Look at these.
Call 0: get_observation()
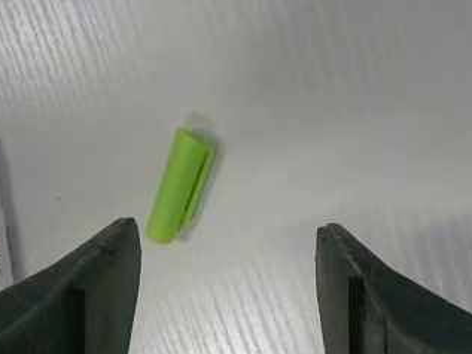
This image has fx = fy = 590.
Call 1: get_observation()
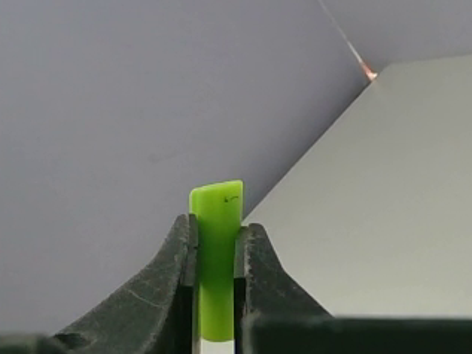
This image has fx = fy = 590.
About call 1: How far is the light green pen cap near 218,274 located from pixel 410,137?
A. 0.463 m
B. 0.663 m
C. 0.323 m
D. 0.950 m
B
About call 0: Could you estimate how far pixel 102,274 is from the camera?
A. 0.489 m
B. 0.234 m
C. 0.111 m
C
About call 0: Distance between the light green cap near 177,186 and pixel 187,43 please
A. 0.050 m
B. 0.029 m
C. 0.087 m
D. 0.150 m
A
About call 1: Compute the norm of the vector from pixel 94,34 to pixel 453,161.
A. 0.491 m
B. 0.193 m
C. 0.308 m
A
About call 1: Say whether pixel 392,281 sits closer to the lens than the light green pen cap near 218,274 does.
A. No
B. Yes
A
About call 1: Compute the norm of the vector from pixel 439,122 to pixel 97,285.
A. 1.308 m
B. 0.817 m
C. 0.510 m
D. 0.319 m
C
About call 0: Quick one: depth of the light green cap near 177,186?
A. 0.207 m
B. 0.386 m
A
